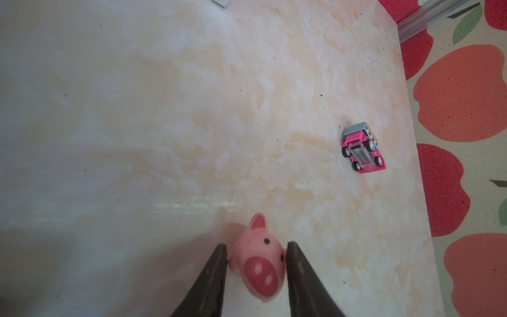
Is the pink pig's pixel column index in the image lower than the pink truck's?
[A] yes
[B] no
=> A
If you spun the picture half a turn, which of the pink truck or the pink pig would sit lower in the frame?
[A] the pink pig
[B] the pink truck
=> B
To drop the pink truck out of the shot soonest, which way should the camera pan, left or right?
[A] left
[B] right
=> A
